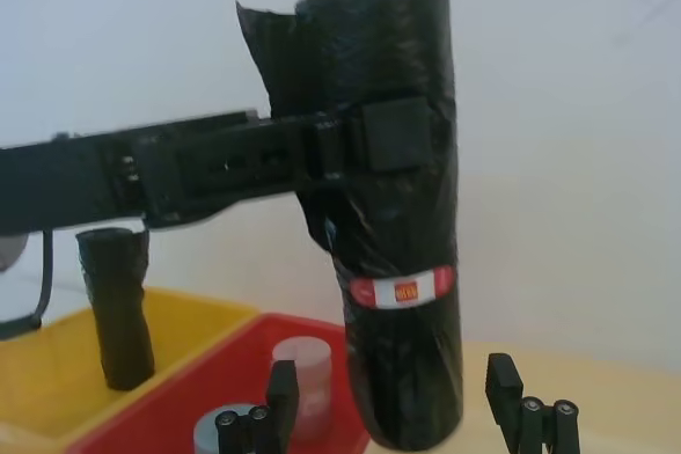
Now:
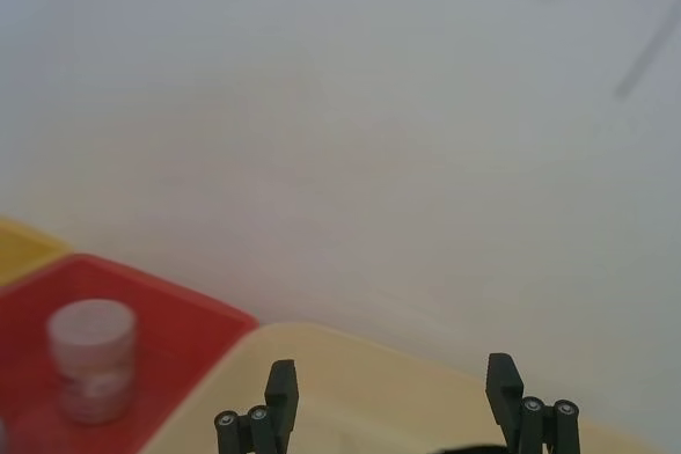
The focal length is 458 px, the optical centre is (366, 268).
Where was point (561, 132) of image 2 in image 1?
[675, 141]
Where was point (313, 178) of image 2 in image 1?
[467, 219]
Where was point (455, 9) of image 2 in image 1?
[570, 71]
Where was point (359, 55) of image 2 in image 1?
[497, 118]
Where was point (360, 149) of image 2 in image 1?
[505, 188]
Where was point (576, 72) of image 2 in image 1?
[678, 93]
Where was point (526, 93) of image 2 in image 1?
[638, 117]
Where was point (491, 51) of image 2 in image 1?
[604, 93]
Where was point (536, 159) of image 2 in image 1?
[658, 166]
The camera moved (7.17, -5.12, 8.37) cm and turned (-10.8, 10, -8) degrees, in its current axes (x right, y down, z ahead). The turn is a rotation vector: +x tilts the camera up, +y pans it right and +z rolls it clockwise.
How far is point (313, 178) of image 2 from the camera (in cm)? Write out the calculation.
Match in image 1: (467, 219)
Lens distortion: small
Corrected for the turn = (467, 219) rotated by (10.8, -10, 8) degrees = (400, 141)
Shift in x = 400 - 313 = 87 px
Pixels from centre = 400 - 366 = 34 px
Depth = (focal length × move right - pixels from centre × move ahead) / shift = (458 × 7.17 - 34 × 8.37) / 87 = (3283.86 - 284.58) / 87 = 2999.28 / 87 = 34.5 cm
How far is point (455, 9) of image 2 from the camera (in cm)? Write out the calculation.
Match in image 1: (570, 71)
Lens distortion: small
Corrected for the turn = (570, 71) rotated by (10.8, -10, 8) degrees = (526, 4)
Shift in x = 526 - 455 = 71 px
Pixels from centre = 526 - 366 = 160 px
Depth = (focal length × move right - pixels from centre × move ahead) / shift = (458 × 7.17 - 160 × 8.37) / 71 = (3283.86 - 1339.2) / 71 = 1944.66 / 71 = 27.4 cm
